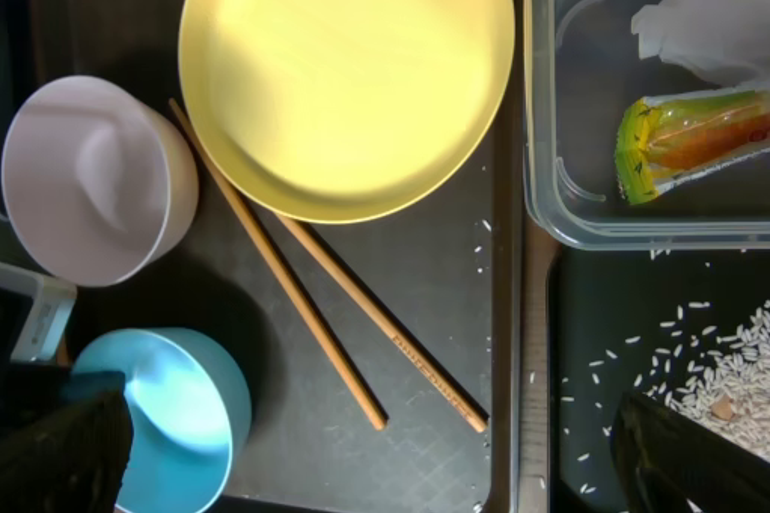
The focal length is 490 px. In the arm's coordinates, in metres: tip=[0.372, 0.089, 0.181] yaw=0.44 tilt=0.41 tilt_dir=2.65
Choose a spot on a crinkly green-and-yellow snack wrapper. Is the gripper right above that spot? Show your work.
Crinkly green-and-yellow snack wrapper: at (692, 133)
Going straight down, the gripper lands at: (451, 284)
Error right in the picture ≈ 0.107 m
Error up in the picture ≈ 0.078 m
Picture right, in the arm's axes = (cos(yaw), sin(yaw)) = (cos(0.44), sin(0.44)) = (0.905, 0.426)
Picture up, in the arm's axes = (-sin(yaw), cos(yaw)) = (-0.426, 0.905)
Move = error right × picture right + error up × picture up = 0.107 × (0.905, 0.426) + 0.078 × (-0.426, 0.905) = (0.064, 0.116) m
Goal = tip + move = (0.372, 0.089) + (0.064, 0.116) = (0.436, 0.205) m
Length of the move = √(0.064² + 0.116²) = 0.132 m
Lined up (within 0.02 m)? 0.132 ≥ 0.02, so no
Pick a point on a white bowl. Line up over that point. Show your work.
White bowl: at (100, 180)
Going straight down, the gripper lands at: (451, 284)
Error right in the picture ≈ -0.234 m
Error up in the picture ≈ 0.061 m
Picture right, in the arm's axes = (cos(yaw), sin(yaw)) = (cos(0.44), sin(0.44)) = (0.905, 0.426)
Picture up, in the arm's axes = (-sin(yaw), cos(yaw)) = (-0.426, 0.905)
Move = error right × picture right + error up × picture up = -0.234 × (0.905, 0.426) + 0.061 × (-0.426, 0.905) = (-0.238, -0.044) m
Goal = tip + move = (0.372, 0.089) + (-0.238, -0.044) = (0.134, 0.045) m
Length of the move = √((-0.238)² + (-0.044)²) = 0.242 m
Lined up before the move (within 0.02 m)? 0.242 ≥ 0.02, so no
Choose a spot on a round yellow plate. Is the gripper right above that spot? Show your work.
Round yellow plate: at (344, 76)
Going straight down, the gripper lands at: (451, 284)
Error right in the picture ≈ -0.061 m
Error up in the picture ≈ 0.116 m
Picture right, in the arm's axes = (cos(yaw), sin(yaw)) = (cos(0.44), sin(0.44)) = (0.905, 0.426)
Picture up, in the arm's axes = (-sin(yaw), cos(yaw)) = (-0.426, 0.905)
Move = error right × picture right + error up × picture up = -0.061 × (0.905, 0.426) + 0.116 × (-0.426, 0.905) = (-0.105, 0.079) m
Goal = tip + move = (0.372, 0.089) + (-0.105, 0.079) = (0.267, 0.168) m
Length of the move = √((-0.105)² + 0.079²) = 0.131 m
Lined up (within 0.02 m)? 0.131 ≥ 0.02, so no
